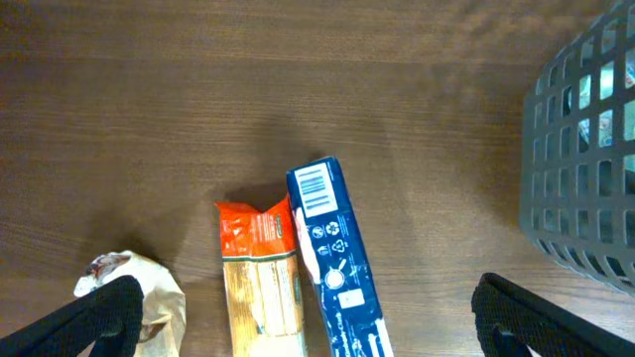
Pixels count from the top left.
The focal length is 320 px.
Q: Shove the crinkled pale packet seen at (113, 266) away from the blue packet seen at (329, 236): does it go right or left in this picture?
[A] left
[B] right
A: [A]
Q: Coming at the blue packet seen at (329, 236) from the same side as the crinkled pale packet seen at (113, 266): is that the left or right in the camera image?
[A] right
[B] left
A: [B]
